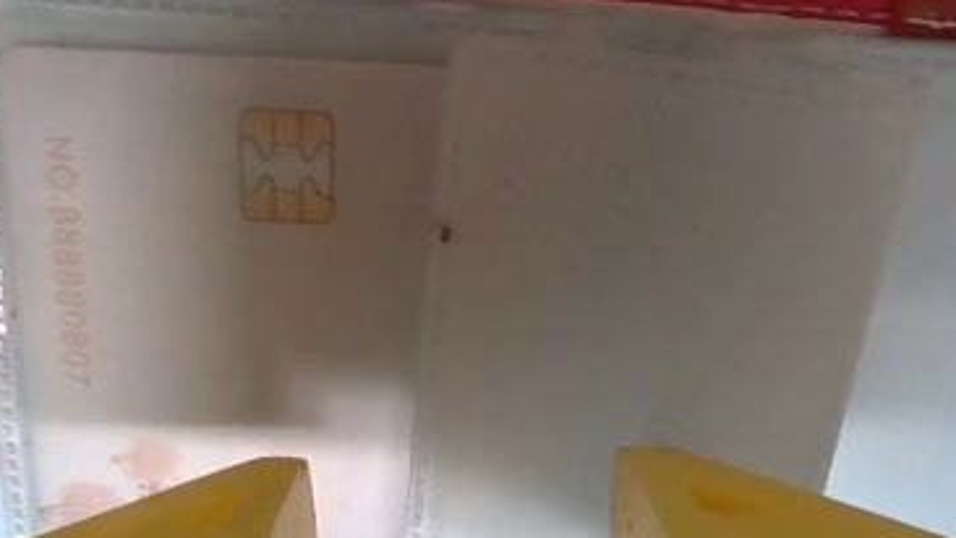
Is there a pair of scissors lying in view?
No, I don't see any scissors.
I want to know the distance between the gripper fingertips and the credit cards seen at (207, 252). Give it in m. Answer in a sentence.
I'd put it at 0.034 m.
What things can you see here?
A pale card with a gold chip, clear plastic sleeves, a red edge and yellow gripper fingers.
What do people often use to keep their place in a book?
A bookmark.
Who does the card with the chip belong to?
I can't tell from the photo.
